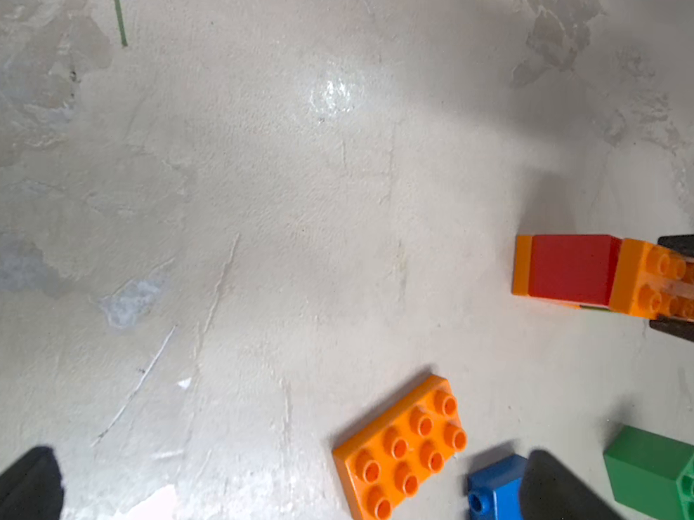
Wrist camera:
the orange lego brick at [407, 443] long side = 0.060m
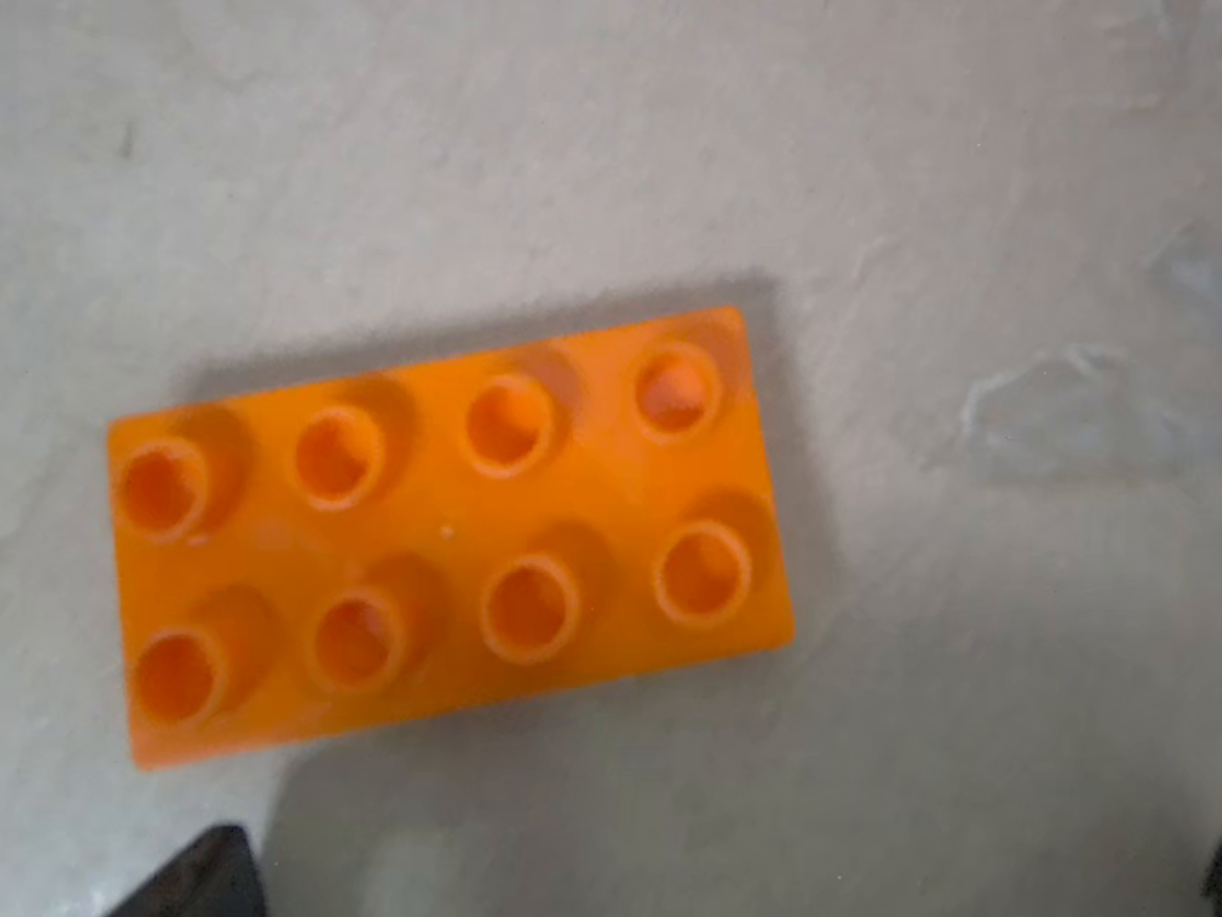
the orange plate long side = 0.062m
